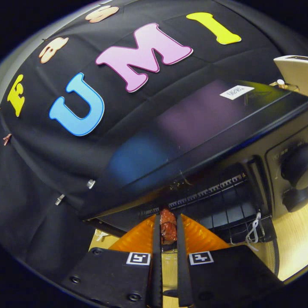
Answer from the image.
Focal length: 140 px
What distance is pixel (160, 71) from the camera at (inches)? 19.3
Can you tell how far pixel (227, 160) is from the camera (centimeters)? 8.0
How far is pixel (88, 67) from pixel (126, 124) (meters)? 0.396
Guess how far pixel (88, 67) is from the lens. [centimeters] 48.6
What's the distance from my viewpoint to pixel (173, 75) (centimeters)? 49.5
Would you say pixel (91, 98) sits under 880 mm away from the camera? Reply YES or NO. YES.
